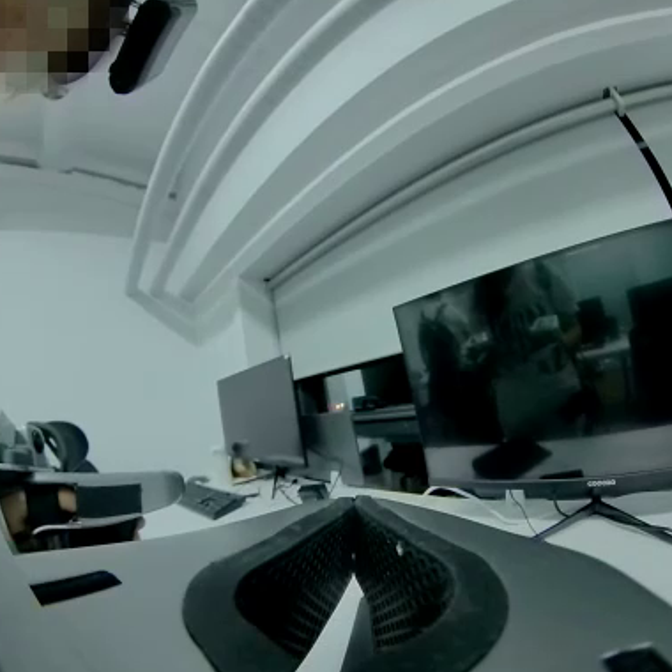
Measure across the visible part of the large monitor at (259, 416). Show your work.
True size: about 36.8 cm
Opposite edges: (251, 367), (268, 465)
Size in the image = sqrt((268 - 251)^2 + (465 - 367)^2) = 99 px
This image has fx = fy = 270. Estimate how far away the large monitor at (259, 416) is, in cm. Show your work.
Depth = focal length * true size / size in the image = 270 * 36.8 / 99 = 100.4 cm
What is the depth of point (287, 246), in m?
1.175
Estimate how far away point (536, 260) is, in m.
0.334
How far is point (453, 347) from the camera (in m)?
0.435
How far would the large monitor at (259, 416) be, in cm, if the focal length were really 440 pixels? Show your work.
Depth = focal length * true size / size in the image = 440 * 36.8 / 99 = 163.6 cm
